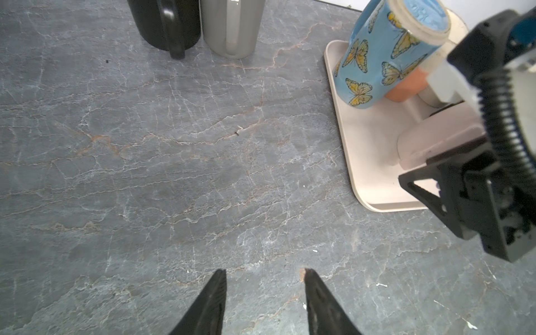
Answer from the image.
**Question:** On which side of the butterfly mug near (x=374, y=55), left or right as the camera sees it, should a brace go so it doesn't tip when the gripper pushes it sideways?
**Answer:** Right.

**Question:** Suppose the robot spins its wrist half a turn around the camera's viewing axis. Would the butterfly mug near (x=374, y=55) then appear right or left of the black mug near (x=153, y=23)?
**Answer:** Left.

